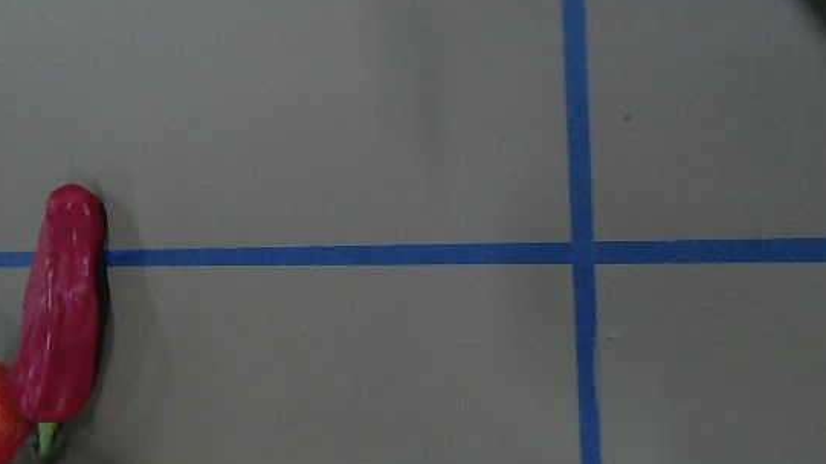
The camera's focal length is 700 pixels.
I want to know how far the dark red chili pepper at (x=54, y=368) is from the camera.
39.3 centimeters
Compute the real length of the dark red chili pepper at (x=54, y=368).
13.7 centimeters
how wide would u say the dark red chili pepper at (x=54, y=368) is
4.0 centimeters
